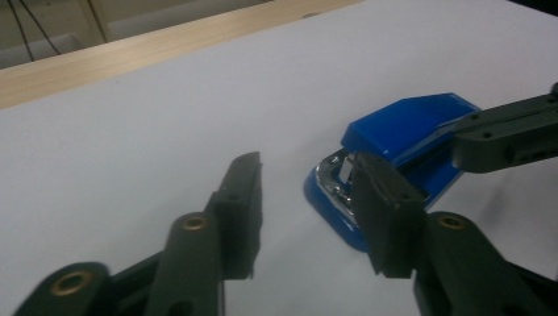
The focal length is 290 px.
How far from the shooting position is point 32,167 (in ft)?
0.551

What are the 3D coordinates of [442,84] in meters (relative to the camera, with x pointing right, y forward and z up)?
(0.148, 0.253, 0.065)

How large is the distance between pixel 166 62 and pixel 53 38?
45.77 inches

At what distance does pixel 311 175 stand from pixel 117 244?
107 mm

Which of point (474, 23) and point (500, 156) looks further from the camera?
point (474, 23)

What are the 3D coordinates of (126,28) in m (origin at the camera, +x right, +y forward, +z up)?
(-0.654, 1.225, 0.560)

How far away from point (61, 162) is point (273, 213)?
0.436 ft

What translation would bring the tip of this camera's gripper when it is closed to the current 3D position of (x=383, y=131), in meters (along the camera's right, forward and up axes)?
(0.035, 0.011, 0.018)

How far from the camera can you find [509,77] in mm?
269

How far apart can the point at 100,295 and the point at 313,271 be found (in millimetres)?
102

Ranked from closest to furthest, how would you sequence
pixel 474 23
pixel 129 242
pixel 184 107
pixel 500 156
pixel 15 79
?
pixel 500 156 < pixel 129 242 < pixel 184 107 < pixel 15 79 < pixel 474 23

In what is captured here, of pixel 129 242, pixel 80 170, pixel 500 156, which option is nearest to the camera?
pixel 500 156

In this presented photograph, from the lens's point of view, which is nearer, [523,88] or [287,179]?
[287,179]

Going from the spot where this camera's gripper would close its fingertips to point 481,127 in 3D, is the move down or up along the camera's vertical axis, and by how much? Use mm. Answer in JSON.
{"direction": "up", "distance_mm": 20}

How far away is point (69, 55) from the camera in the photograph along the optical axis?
11.21 inches

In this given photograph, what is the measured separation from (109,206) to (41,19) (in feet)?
4.092

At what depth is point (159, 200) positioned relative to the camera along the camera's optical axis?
159mm

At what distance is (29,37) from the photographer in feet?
3.222

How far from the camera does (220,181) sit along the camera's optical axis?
170 mm

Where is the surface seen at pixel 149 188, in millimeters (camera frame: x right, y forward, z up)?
(-74, 164, -18)

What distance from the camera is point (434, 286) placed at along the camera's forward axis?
63 mm

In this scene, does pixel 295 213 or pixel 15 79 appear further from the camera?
pixel 15 79

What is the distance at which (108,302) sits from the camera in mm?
59

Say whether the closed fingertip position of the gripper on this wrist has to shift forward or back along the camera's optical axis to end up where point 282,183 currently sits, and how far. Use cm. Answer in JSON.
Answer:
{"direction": "forward", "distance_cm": 6.0}

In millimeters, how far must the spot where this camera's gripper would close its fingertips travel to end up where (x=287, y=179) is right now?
62

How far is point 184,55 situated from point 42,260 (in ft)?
0.622

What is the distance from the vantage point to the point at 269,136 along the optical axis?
0.198m
